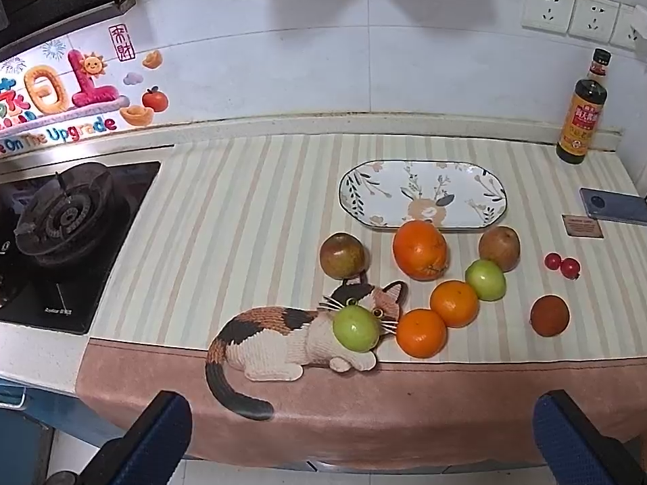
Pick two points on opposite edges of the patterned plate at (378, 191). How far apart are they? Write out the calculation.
Real size ≈ 27.8 cm
Opposite edges: (339, 193), (505, 196)
Size in pixels = √((505 - 339)² + (196 - 193)²) = 166 px
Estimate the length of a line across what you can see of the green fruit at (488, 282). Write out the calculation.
Real size ≈ 6.2 cm
Opposite edges: (473, 262), (500, 298)
Size in pixels = √((500 - 473)² + (298 - 262)²) = 45 px
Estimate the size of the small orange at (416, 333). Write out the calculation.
Real size ≈ 6.4 cm
Opposite edges: (396, 333), (447, 333)
Size in pixels = 447 - 396 = 51 px
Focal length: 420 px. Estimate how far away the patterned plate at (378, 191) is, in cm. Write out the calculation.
Distance from the camera = focal length · real size / size in pixels = 420 · 27.8 / 166 = 70.3 cm
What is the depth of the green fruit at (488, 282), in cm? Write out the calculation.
Distance from the camera = focal length · real size / size in pixels = 420 · 6.2 / 45 = 57.9 cm
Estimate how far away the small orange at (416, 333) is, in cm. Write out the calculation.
Distance from the camera = focal length · real size / size in pixels = 420 · 6.4 / 51 = 52.7 cm
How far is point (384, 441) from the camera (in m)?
0.52
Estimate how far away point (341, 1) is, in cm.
57.7
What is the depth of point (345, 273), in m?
0.58
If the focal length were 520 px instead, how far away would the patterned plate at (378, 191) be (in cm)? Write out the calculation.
Distance from the camera = focal length · real size / size in pixels = 520 · 27.8 / 166 = 87.1 cm
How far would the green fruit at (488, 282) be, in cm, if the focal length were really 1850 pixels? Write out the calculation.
Distance from the camera = focal length · real size / size in pixels = 1850 · 6.2 / 45 = 254.9 cm
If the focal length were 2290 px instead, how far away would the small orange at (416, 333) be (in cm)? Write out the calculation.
Distance from the camera = focal length · real size / size in pixels = 2290 · 6.4 / 51 = 287.4 cm
